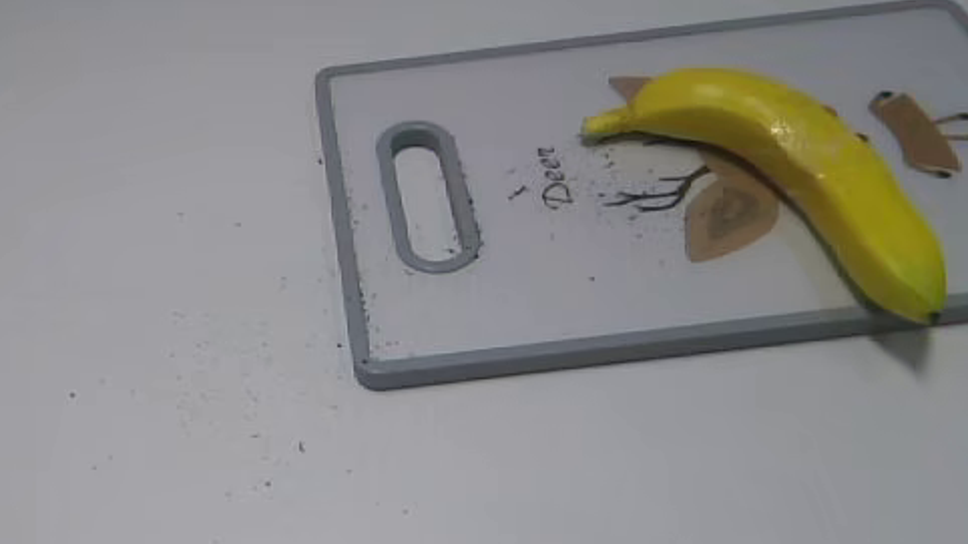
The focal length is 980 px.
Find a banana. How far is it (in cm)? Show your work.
Pixel: (834, 177)
Edge pixels: (643, 88), (942, 256)
Size in the image = sqrt((942 - 643)^2 + (256 - 88)^2) = 343 px
Real size: about 16.0 cm
Depth = focal length * real size / size in the image = 980 * 16.0 / 343 = 45.7 cm
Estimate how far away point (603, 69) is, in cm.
54.2
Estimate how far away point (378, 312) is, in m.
0.45
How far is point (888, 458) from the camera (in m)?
0.39
